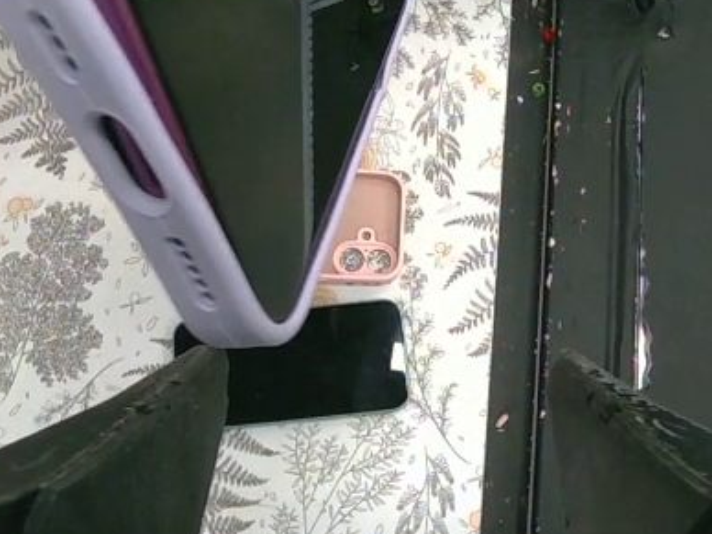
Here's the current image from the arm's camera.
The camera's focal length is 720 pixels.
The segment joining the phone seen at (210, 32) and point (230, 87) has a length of 0.7 centimeters.
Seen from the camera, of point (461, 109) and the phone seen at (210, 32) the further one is point (461, 109).
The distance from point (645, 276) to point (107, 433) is 43.2 centimeters.
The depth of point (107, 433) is 9.7 centimeters.
